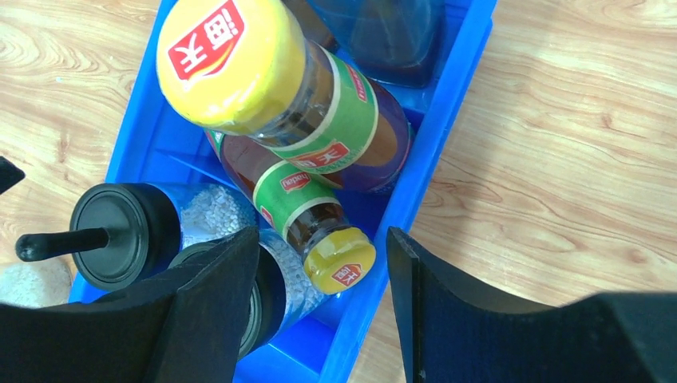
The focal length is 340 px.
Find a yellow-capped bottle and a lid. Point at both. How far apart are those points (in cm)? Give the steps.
Yellow-capped bottle: pixel (255, 83), depth ≈ 7.0 cm
Lid: pixel (231, 43), depth ≈ 7.0 cm
Offset across the image ≈ 1.0 cm
Depth offset = 7.0 − 7.0 = 0.0 cm
Distance = √(offset across the image² + depth offset²) = √(1.0² + 0.0²) = 1.0 cm
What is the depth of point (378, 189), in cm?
18.0
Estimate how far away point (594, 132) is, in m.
0.213
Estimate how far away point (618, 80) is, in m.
0.209
